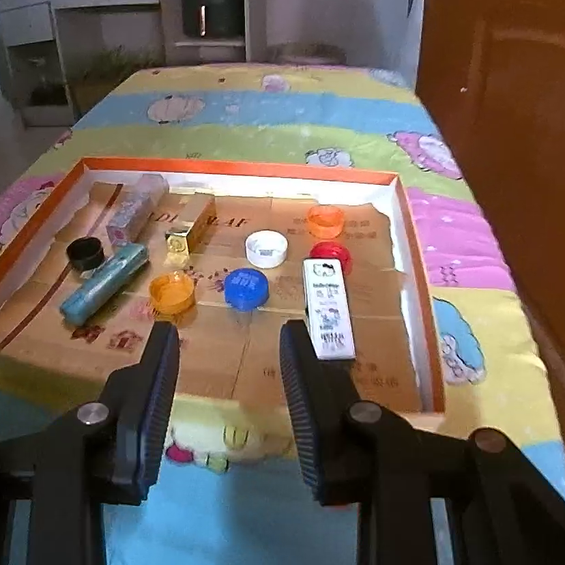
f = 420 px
When the black cap at x=87, y=252 is moved to the blue cap at x=245, y=285, does it go right or left in the photo?
1: left 2: right
-> 2: right
The gripper's maximum opening is 0.013 metres. Is the blue cap at x=245, y=285 too wide to go between the fingers?
1: No 2: Yes
-> 2: Yes
